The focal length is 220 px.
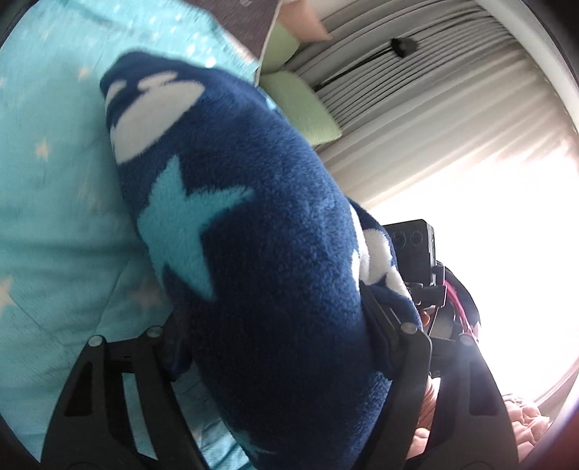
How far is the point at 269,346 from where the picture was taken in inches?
2.68

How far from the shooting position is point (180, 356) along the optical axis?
65 millimetres

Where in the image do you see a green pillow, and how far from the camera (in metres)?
(304, 109), 0.973 metres

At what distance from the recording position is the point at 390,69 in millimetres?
900

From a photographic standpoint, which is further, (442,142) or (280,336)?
(442,142)

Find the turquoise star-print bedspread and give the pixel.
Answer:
[54,203]

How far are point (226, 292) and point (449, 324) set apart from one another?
0.615 metres

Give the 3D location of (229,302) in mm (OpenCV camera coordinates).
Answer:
(-17, 25, 72)

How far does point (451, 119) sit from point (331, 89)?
0.713 meters

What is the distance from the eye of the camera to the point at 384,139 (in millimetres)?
1026

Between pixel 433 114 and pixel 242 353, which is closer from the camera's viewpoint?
pixel 242 353

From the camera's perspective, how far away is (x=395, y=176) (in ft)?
3.405

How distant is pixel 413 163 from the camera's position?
980mm

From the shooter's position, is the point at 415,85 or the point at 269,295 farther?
the point at 415,85

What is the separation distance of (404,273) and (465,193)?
111.9 centimetres

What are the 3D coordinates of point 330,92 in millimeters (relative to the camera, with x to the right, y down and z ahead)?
(291, -800, 1099)

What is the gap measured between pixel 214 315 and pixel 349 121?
1.250m

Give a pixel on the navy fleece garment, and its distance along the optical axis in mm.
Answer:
(253, 231), 75 mm

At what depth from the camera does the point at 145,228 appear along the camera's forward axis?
8.5cm

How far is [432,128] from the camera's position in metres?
0.884
